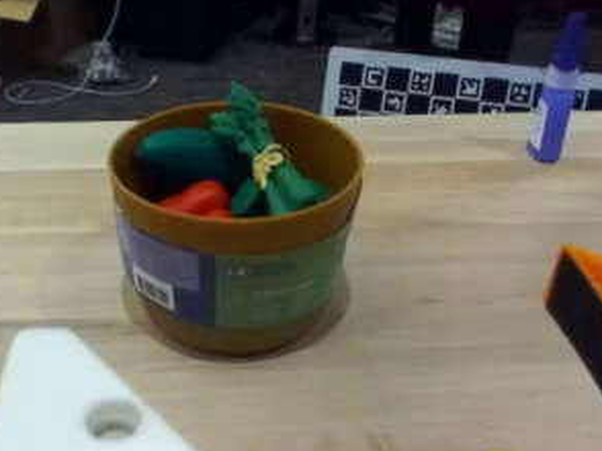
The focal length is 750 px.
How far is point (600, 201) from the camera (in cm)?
54.9
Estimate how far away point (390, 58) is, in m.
1.645
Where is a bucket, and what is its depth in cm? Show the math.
Position in the image: (230, 277)
Opposite edges: (117, 229), (347, 229)
Size in the image = 347 - 117 = 230 px
Actual size ≈ 12.5 cm
Distance from the camera = focal length * actual size / size in the image = 750 * 12.5 / 230 = 40.8 cm
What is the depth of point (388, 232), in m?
0.522
